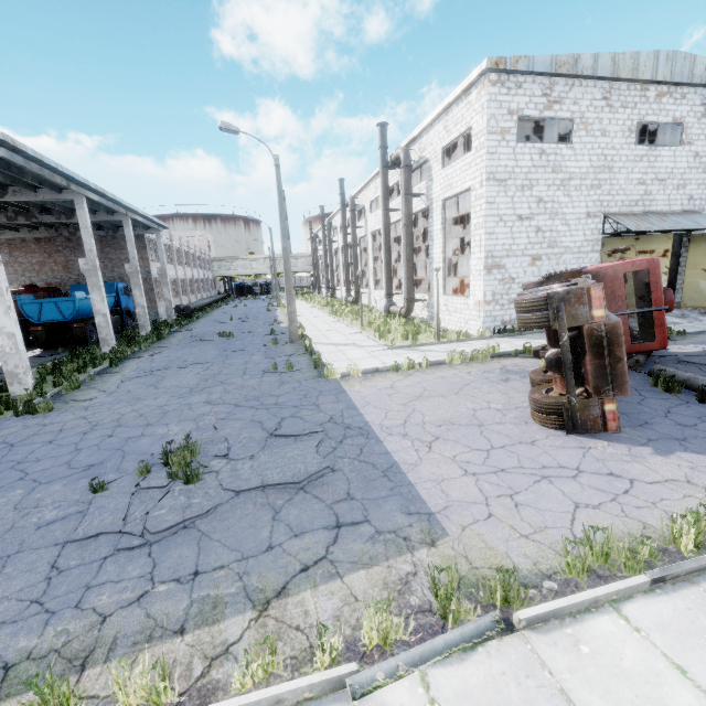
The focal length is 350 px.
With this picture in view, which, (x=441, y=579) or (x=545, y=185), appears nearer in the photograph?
(x=441, y=579)

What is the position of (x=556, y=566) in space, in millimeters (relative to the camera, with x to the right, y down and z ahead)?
(2244, 2354, 3893)

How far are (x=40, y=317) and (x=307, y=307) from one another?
23.4 meters

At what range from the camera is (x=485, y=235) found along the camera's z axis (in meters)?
15.8

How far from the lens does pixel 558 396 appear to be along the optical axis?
7.09 meters

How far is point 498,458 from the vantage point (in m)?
6.15

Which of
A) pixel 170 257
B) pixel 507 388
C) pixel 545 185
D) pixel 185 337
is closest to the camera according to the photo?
pixel 507 388

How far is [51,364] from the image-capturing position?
1548cm

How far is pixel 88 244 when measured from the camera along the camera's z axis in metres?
17.4

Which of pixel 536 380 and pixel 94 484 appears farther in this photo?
pixel 536 380

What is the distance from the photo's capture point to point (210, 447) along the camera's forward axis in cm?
712

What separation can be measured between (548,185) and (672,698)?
18.1 m

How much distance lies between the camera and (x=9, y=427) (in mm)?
9000

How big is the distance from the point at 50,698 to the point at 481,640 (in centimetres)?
346

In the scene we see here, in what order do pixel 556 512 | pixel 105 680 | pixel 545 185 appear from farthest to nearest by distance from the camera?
pixel 545 185
pixel 556 512
pixel 105 680

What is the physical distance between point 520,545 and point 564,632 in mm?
1051

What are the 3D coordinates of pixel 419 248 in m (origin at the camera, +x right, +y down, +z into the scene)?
(4.68, -7.31, 24.77)

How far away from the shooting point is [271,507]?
5.19 m

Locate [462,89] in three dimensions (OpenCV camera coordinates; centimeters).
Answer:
(490, -1175, 1577)

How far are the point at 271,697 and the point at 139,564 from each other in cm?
251

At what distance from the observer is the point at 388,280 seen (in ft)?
84.3

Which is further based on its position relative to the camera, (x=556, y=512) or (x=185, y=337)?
(x=185, y=337)

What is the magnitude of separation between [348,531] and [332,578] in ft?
2.45
